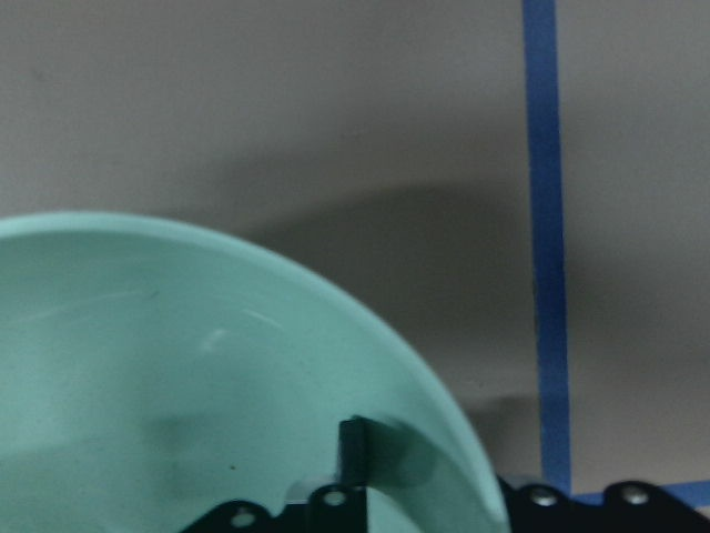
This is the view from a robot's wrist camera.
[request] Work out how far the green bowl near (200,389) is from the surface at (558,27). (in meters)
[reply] 0.153 meters or so.
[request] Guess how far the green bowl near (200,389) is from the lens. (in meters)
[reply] Roughly 0.156 meters from the viewpoint.
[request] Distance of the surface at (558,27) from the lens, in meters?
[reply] Maybe 0.154 meters.
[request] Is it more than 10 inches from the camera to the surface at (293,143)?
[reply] No.
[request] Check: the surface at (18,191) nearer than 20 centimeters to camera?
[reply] Yes.
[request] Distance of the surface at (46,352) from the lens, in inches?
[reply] Looks like 5.9 inches.
